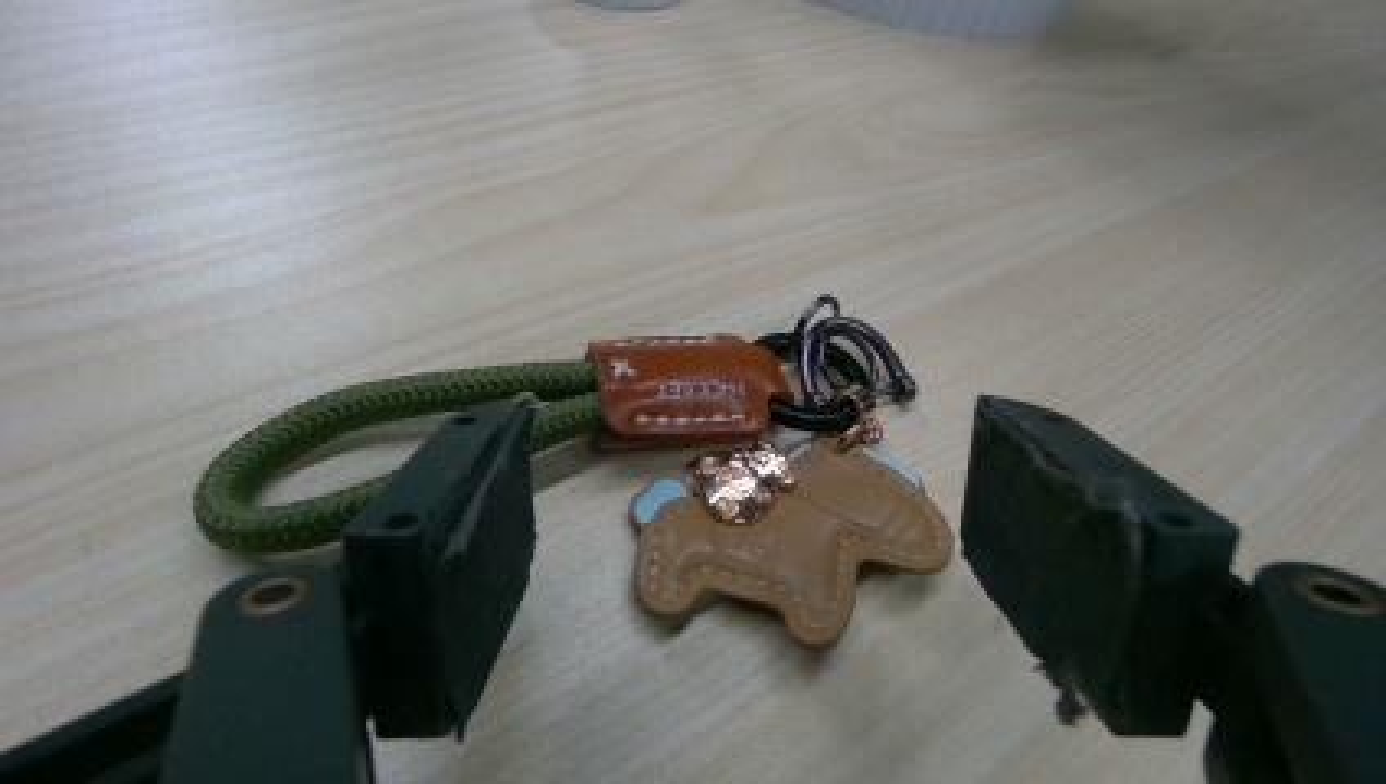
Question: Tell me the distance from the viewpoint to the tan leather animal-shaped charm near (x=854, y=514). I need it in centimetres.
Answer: 12.8 centimetres.

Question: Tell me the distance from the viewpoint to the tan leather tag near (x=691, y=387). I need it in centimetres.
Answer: 13.3 centimetres.

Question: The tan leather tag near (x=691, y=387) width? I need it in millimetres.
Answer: 21 millimetres.

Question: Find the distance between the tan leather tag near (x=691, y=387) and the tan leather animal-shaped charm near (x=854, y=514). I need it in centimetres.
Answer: 3.8 centimetres.

